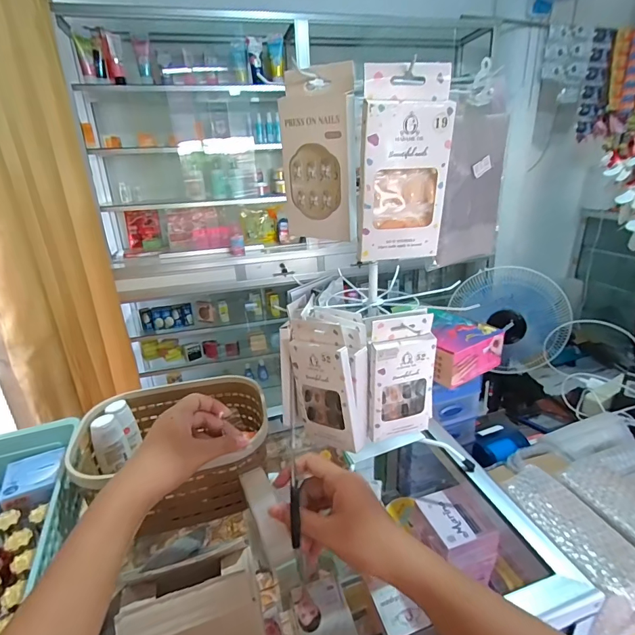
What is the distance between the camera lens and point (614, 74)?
203.8 cm

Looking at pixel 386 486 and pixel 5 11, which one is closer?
pixel 386 486

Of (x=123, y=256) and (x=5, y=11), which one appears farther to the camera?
(x=123, y=256)

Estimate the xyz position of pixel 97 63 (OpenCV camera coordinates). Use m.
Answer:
(-0.824, -0.951, 1.485)

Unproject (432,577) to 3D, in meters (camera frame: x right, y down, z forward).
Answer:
(0.094, 0.212, 0.323)

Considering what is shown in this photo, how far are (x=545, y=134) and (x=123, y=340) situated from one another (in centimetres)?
245.3

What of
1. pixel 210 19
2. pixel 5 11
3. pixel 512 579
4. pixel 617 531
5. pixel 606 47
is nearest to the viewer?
pixel 617 531

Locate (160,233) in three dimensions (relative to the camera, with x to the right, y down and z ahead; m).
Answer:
(-0.765, -0.412, 1.934)

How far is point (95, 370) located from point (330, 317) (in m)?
1.16

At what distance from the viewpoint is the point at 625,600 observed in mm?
422

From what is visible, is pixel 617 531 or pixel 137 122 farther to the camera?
pixel 137 122

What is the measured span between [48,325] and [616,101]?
2739 millimetres

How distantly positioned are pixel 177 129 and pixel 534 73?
70.69 inches

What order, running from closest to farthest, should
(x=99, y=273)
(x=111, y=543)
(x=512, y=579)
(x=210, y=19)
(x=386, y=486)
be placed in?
(x=111, y=543)
(x=512, y=579)
(x=386, y=486)
(x=99, y=273)
(x=210, y=19)

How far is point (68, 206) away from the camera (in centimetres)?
122.1

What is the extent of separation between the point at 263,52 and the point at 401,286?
1.22 metres

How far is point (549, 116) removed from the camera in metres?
2.20

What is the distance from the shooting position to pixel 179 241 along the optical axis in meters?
2.02

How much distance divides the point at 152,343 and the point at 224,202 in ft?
2.48

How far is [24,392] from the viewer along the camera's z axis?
3.332ft

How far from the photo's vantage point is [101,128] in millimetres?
1774

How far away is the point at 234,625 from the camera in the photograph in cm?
30.7

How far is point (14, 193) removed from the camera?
35.59 inches
